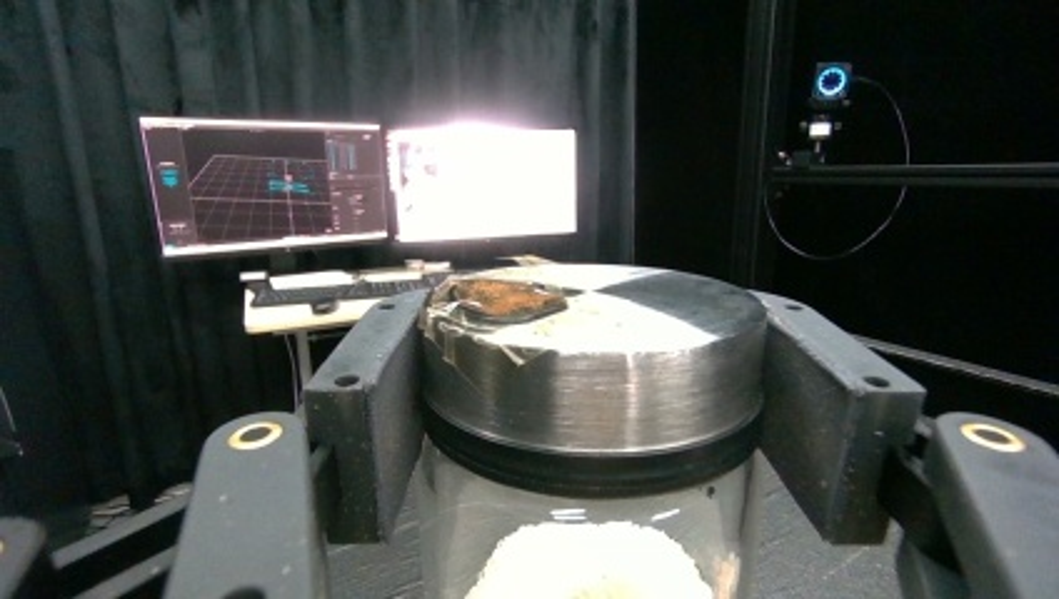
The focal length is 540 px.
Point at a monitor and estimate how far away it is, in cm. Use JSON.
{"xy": [265, 185], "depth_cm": 164.7}
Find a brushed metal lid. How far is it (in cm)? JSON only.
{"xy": [615, 375], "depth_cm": 7.2}
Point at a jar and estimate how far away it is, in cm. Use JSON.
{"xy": [590, 495], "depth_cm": 7.3}
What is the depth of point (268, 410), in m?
1.99
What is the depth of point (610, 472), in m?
0.07
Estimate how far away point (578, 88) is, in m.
2.29
